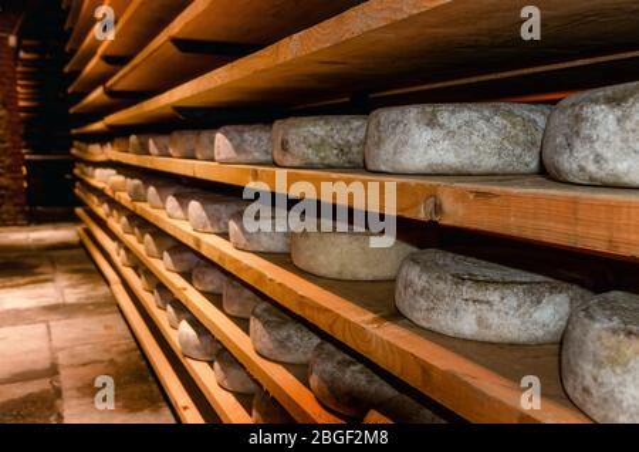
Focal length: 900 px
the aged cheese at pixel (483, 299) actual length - 0.28 m
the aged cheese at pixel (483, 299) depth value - 1.42 m
